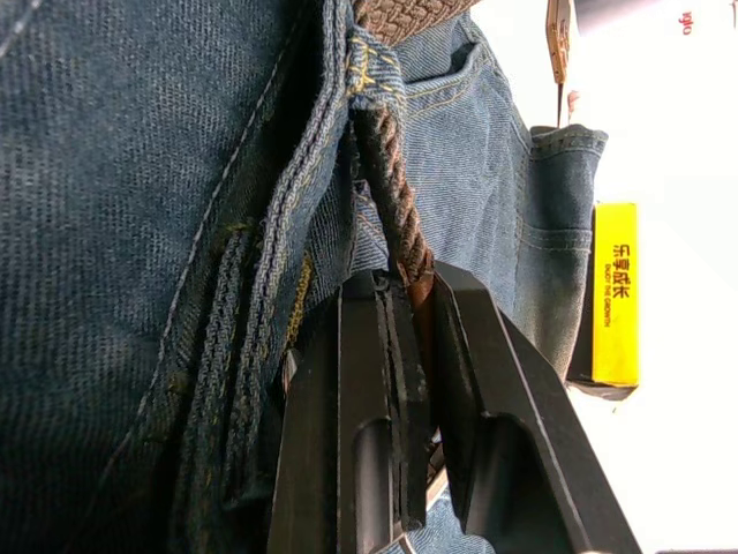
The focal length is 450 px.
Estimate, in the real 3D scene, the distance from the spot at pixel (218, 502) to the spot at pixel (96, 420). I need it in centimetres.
2.2 centimetres
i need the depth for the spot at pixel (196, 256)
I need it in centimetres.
7.9 centimetres
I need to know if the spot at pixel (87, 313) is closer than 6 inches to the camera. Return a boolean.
true
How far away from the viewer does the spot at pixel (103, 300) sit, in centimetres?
6.7 centimetres
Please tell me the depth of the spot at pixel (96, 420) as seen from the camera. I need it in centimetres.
6.6 centimetres
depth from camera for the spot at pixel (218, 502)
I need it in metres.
0.071 metres
